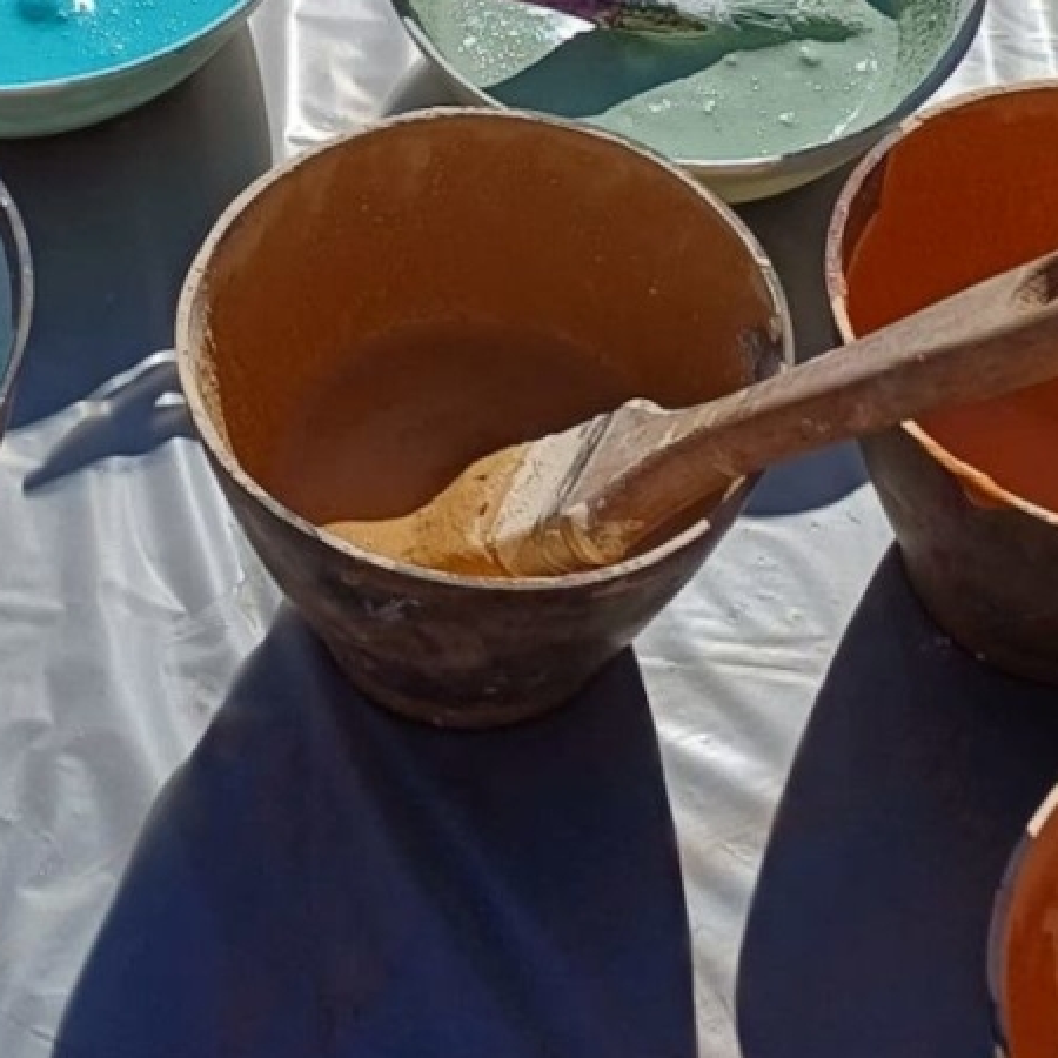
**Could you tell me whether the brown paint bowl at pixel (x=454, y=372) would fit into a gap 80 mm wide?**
no

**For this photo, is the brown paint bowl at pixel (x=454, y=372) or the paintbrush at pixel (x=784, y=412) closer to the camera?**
the paintbrush

